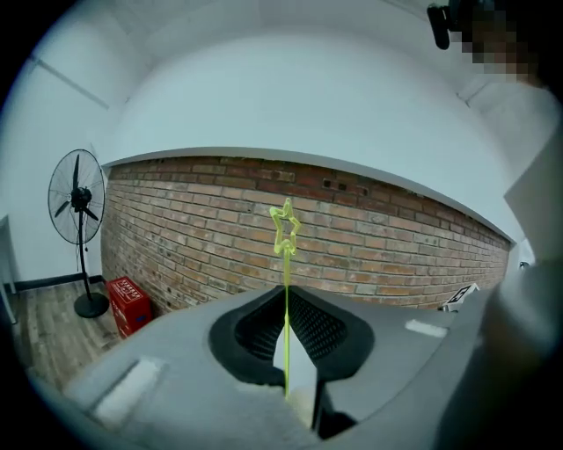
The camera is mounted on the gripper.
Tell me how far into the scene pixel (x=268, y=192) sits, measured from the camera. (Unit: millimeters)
607 mm
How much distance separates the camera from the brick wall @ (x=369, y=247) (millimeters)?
552 mm
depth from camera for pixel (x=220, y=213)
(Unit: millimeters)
624 mm
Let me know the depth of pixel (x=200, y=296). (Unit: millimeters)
617 mm
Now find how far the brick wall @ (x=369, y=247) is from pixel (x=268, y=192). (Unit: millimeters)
544 mm
